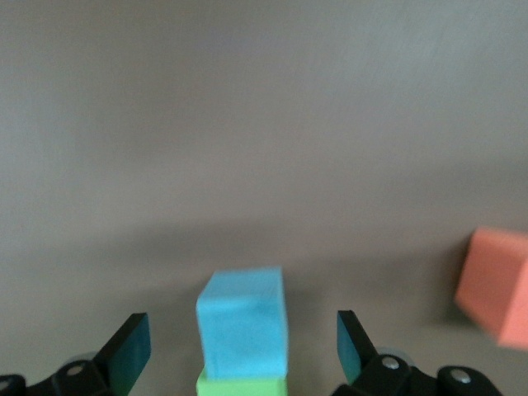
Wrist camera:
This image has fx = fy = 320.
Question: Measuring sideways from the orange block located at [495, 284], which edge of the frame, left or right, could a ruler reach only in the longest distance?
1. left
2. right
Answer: 1

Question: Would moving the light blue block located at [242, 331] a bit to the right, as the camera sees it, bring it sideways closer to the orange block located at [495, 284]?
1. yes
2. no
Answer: 1

